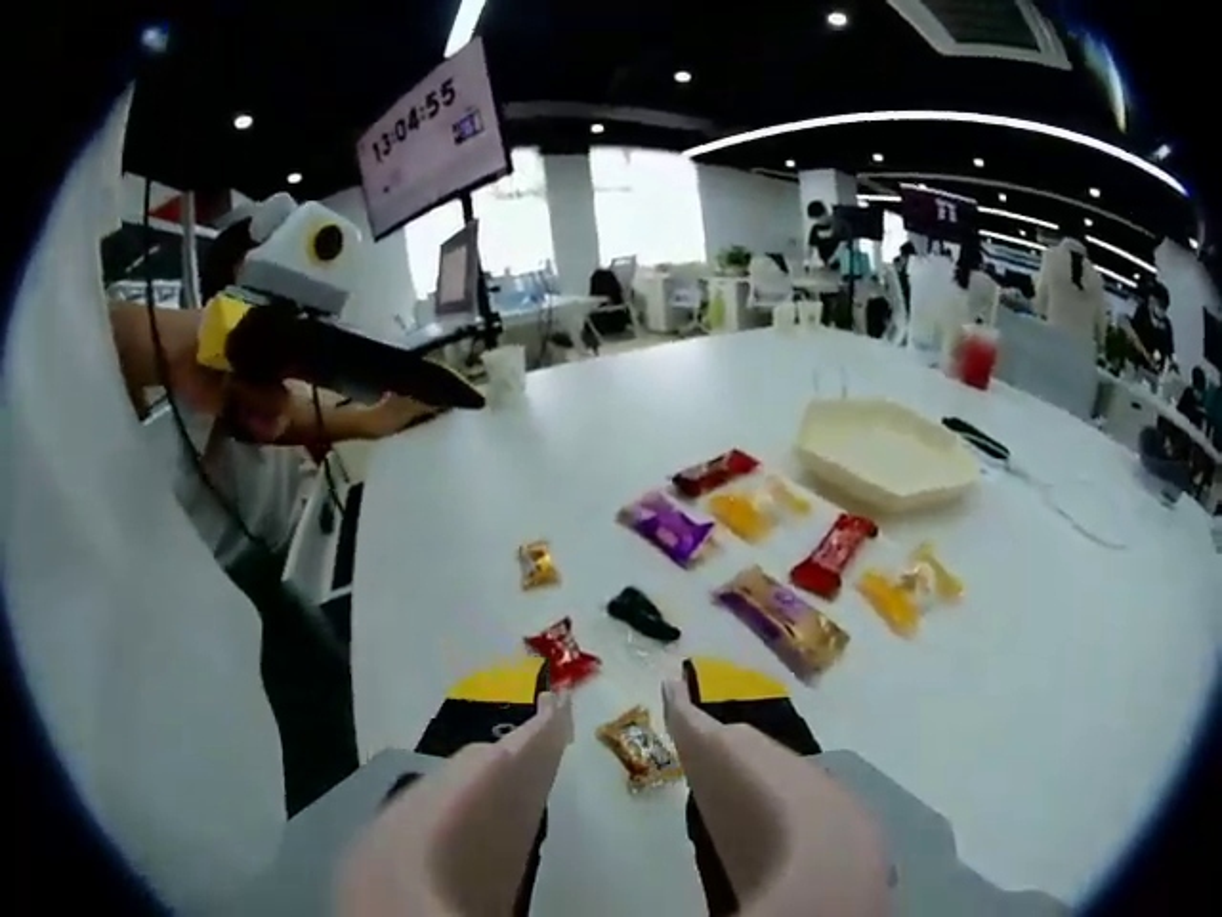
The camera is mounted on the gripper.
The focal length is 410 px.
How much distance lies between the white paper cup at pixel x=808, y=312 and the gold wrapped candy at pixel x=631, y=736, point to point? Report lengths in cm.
109.3 centimeters
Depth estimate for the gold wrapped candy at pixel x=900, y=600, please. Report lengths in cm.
20.1 centimeters
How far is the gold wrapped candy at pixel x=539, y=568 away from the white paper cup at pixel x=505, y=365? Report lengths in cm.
41.0 centimeters
